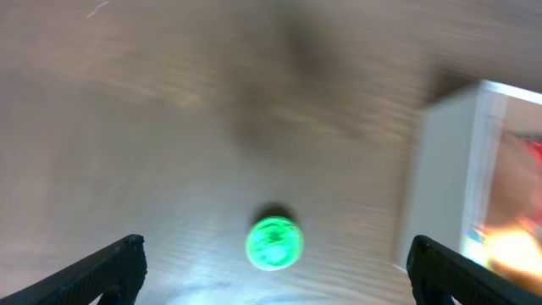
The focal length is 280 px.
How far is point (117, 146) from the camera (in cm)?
29.9
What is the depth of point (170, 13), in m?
0.322
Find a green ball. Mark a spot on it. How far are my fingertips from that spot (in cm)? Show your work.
Where the fingertips would meet: at (270, 250), depth ≈ 9.5 cm
Green ball: at (273, 246), depth ≈ 27.8 cm
Ahead = object depth − fingertip depth = 27.8 − 9.5 = 18.3 cm
Right of the fingertips ≈ 0.2 cm
Down from the fingertips ≈ 6.0 cm
Straight-line distance = √(ahead² + right² + down²) = √(18.3² + 0.2² + 6.0²) = 19.3 cm
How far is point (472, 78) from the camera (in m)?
0.347
